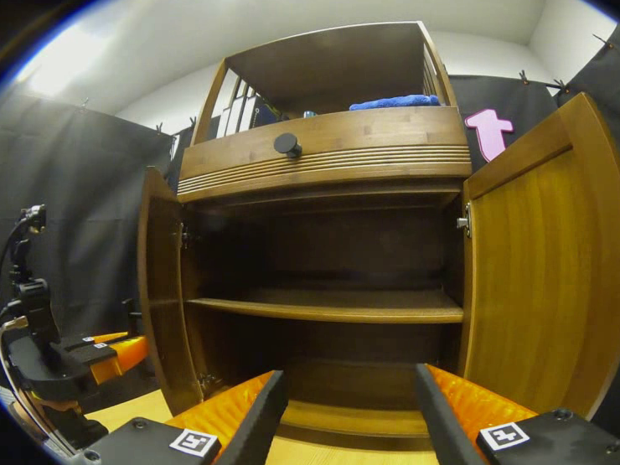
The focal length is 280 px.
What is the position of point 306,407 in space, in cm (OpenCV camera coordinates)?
(-2.3, 44.8, 49.1)

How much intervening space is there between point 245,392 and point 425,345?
2.313ft

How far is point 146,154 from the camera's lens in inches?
52.84

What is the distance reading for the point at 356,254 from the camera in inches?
28.97

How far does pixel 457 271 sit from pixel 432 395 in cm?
38.5

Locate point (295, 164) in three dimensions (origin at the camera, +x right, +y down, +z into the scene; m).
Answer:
(-0.026, -0.128, 0.435)

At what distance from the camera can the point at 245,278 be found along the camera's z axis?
0.731m

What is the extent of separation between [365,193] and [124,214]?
54.01 inches

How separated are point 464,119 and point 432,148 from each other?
30.49 inches

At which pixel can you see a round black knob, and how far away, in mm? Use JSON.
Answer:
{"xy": [287, 144], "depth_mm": 409}

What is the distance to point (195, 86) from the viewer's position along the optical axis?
1.463 meters

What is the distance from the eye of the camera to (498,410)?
6.5 cm

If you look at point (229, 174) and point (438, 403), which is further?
point (229, 174)

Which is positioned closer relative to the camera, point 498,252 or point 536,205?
point 536,205

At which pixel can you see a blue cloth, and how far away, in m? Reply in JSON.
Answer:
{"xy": [393, 102], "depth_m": 0.439}

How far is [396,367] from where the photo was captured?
66.6cm

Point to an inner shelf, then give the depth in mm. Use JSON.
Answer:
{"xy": [326, 306], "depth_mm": 470}

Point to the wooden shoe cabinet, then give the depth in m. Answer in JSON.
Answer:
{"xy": [326, 159], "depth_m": 0.417}

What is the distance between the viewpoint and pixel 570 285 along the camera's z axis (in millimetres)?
106

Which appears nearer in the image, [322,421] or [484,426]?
[484,426]

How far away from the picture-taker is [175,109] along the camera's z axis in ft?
4.706
